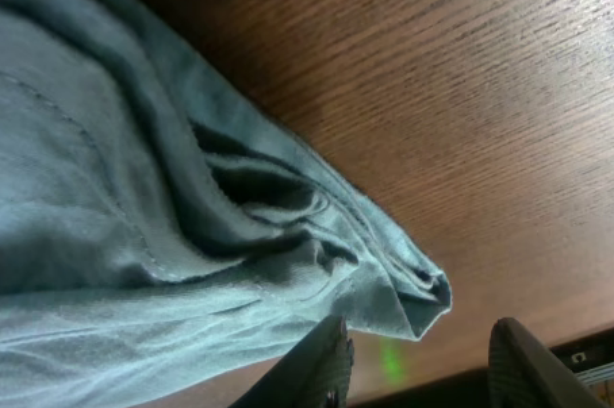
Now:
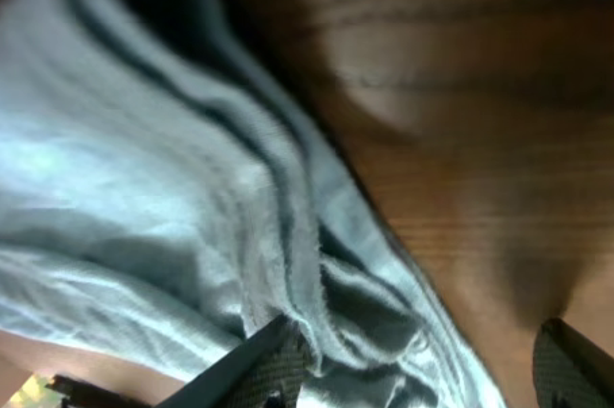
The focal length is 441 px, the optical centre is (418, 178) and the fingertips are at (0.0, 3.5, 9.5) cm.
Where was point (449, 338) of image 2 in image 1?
[345, 190]
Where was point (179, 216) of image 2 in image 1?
[10, 195]
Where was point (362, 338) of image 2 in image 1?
[269, 209]
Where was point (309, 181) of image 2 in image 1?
[154, 63]
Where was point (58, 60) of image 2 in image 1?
out of view
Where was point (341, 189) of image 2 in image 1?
[191, 66]
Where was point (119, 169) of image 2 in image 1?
out of view
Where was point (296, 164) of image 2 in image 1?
[133, 47]
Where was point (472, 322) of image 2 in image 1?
[358, 169]
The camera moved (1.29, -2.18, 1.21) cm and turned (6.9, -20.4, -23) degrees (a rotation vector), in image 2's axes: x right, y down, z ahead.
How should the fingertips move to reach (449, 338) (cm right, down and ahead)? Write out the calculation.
In image 1: (345, 190)
Lens distortion: small
With the camera's turn undone = (345, 190) rotated by (-6.9, 20.4, 23) degrees = (490, 245)
Parallax in y = 245 - 338 = -93 px
Pixels from centre = 245 - 178 = 67 px
Depth = (focal length * move down - pixels from centre * move ahead) / parallax = (441 * (-2.18) - 67 * 1.21) / (-93) = (-961.38 - 81.07) / (-93) = -1042.45 / (-93) = 11.2 cm
Right of the camera = (x - centre x) * depth / focal length = (449 - 418) * 11.2 / 441 = 0.8 cm
Down from the camera = (y - centre y) * depth / focal length = (338 - 178) * 11.2 / 441 = 4.1 cm
Offset = (right, down, depth) - fingertips = (0.8, 4.1, 11.2) - (0.0, 3.5, 9.5) = (0.8, 0.6, 1.7) cm
If I closed now, would that point be between the fingertips? maybe
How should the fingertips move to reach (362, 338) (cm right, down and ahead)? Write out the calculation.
In image 1: (269, 209)
Lens distortion: small
With the camera's turn undone = (269, 209) rotated by (-6.9, 20.4, 23) degrees = (416, 231)
Parallax in y = 231 - 338 = -107 px
Pixels from centre = 231 - 178 = 53 px
Depth = (focal length * move down - pixels from centre * move ahead) / parallax = (441 * (-2.18) - 53 * 1.21) / (-107) = (-961.38 - 64.13) / (-107) = -1025.51 / (-107) = 9.6 cm
Right of the camera = (x - centre x) * depth / focal length = (362 - 418) * 9.6 / 441 = -1.2 cm
Down from the camera = (y - centre y) * depth / focal length = (338 - 178) * 9.6 / 441 = 3.5 cm
Offset = (right, down, depth) - fingertips = (-1.2, 3.5, 9.6) - (0.0, 3.5, 9.5) = (-1.2, 0.0, 0.1) cm
If I closed now, would that point be between the fingertips? yes
